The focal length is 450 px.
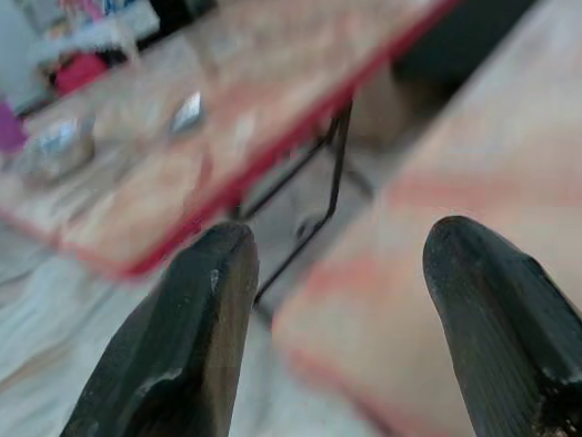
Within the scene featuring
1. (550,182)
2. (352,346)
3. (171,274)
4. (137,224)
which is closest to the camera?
(171,274)

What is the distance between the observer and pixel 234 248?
82 millimetres

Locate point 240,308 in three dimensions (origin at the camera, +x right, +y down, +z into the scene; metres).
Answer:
(-0.009, 0.016, 0.082)

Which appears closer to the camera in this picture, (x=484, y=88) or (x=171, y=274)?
(x=171, y=274)

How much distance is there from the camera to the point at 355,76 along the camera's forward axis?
1.519 feet

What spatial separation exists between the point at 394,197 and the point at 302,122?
0.650 feet

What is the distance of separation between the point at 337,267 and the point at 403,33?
15.51 inches

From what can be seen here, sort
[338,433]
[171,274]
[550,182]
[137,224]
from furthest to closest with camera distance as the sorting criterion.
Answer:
[338,433]
[137,224]
[550,182]
[171,274]

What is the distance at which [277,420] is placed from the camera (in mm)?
998

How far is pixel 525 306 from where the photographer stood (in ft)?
0.210

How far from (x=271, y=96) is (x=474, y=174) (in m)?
0.302

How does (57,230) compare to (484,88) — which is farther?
(57,230)

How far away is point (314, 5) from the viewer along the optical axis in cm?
85.6

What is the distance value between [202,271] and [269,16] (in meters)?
0.962

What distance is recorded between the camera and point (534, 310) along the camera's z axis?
0.063 m

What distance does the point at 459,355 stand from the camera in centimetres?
8.6

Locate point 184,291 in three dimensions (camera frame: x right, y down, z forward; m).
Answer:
(-0.016, 0.011, 0.068)

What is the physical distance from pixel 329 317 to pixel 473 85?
0.225m

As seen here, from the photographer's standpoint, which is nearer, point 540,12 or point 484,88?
point 484,88

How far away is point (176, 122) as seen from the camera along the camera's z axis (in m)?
0.491

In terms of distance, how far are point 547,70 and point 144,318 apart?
329mm

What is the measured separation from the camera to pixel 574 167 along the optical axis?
0.687 ft

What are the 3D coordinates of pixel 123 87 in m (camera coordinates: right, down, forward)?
(-0.324, -0.255, 0.882)
